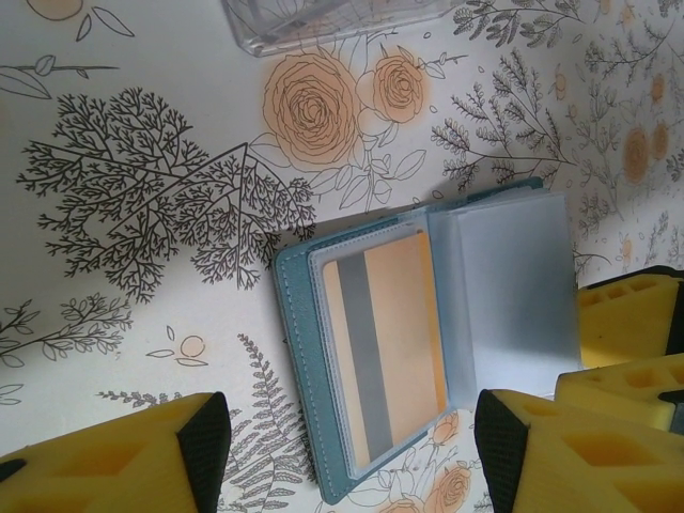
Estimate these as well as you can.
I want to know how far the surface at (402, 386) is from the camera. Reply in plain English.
The range from the camera to the surface at (402, 386) is 17.4 centimetres.
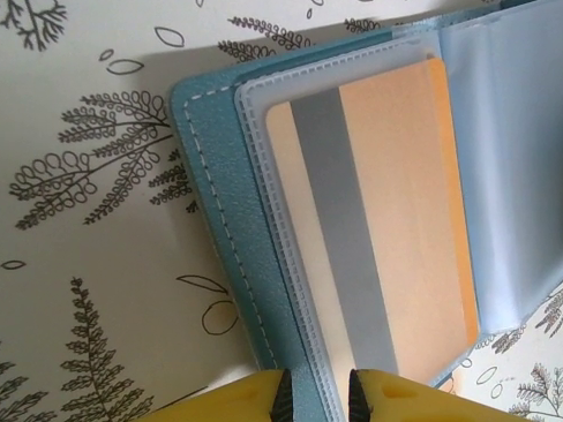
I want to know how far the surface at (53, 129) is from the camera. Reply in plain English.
The range from the camera to the surface at (53, 129) is 8.0 centimetres.
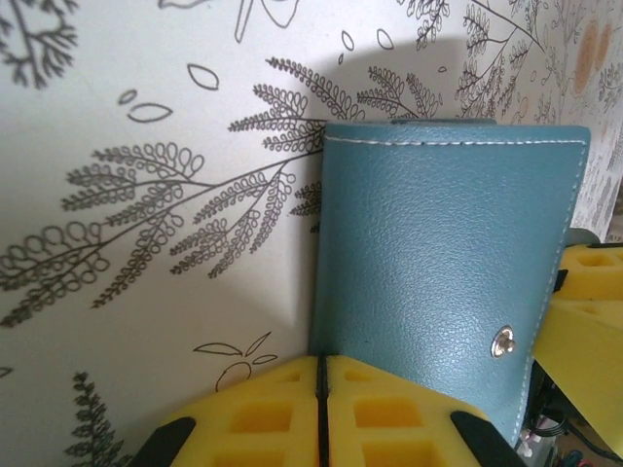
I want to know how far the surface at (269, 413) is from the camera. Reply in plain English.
The range from the camera to the surface at (269, 413) is 7.1 centimetres.
